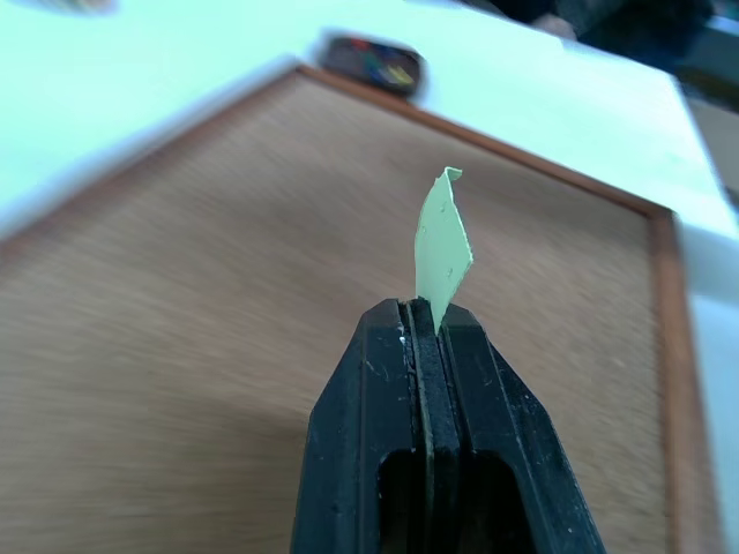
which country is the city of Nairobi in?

Nairobi is in Kenya.

Is the point located at (372, 61) nearer to the camera than the spot at (335, 177), or the other way round? Reply in plain English.

Weighing the spot at (335, 177) against the point located at (372, 61) for camera distance, the nearer is the spot at (335, 177).

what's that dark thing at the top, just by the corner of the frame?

It's a small dark container with some colorful bits in it, too blurry to say more.

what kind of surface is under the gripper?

a brown board with a wooden frame

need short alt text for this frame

Black gripper holding a pale green scrap

